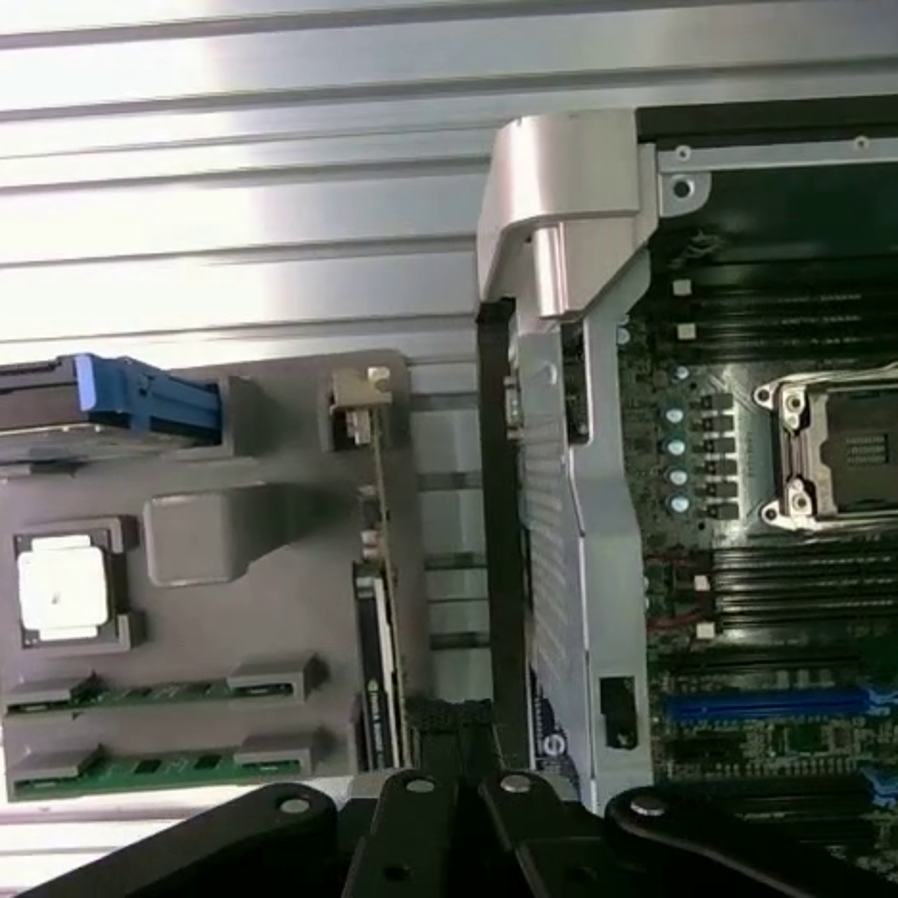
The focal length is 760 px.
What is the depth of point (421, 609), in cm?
37.0
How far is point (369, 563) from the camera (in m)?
0.313
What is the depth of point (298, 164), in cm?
38.2
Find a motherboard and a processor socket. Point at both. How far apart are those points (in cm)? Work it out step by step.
Motherboard: pixel (827, 413), depth ~ 35.3 cm
Processor socket: pixel (870, 457), depth ~ 35.2 cm
Gap in the image plane ~ 2.9 cm
Depth gap = 35.3 - 35.2 = 0.1 cm
Straight-line distance = sqrt(gap in the image plane**2 + depth gap**2) = sqrt(2.9**2 + 0.1**2) = 2.9 cm
